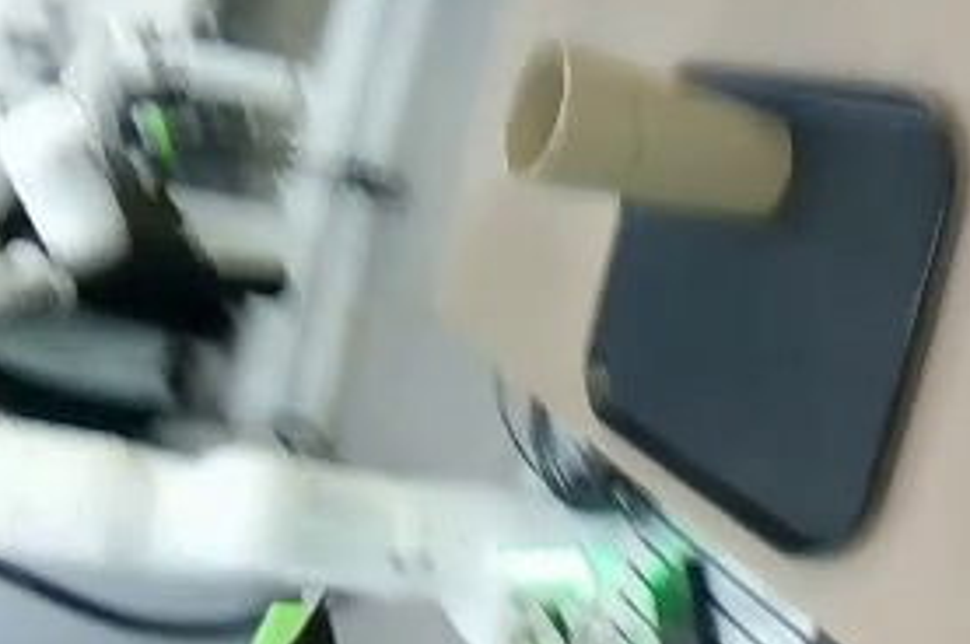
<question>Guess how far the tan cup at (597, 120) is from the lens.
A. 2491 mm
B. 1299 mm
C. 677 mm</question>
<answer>C</answer>
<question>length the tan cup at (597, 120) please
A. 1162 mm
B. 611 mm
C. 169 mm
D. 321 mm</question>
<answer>C</answer>
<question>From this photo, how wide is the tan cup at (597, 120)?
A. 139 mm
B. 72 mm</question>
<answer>B</answer>
